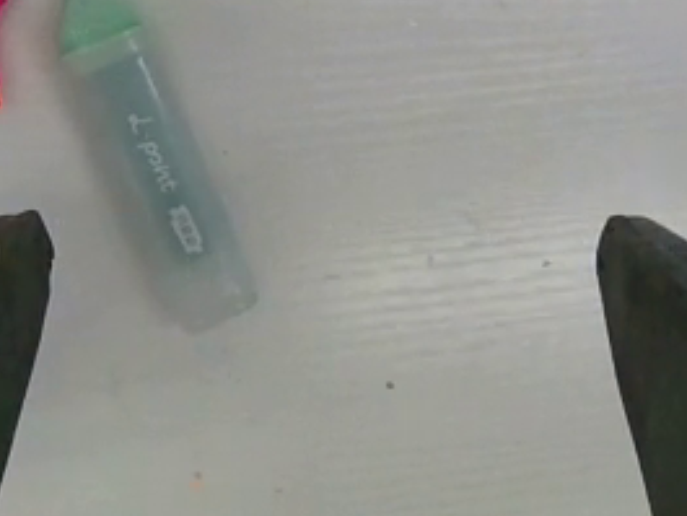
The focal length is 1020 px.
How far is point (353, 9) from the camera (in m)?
0.270
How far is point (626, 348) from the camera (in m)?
0.140
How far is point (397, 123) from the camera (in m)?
0.277
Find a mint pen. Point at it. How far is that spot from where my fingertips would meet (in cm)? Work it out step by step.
Where the fingertips would meet: pixel (322, 234), depth ~ 14.9 cm
Mint pen: pixel (180, 213), depth ~ 25.4 cm
Ahead = object depth - fingertip depth = 25.4 - 14.9 = 10.5 cm
Right of the fingertips ~ -4.0 cm
Down from the fingertips ~ 0.6 cm
Total distance = sqrt(ahead**2 + right**2 + down**2) = sqrt(10.5**2 + (-4.0)**2 + 0.6**2) = 11.3 cm
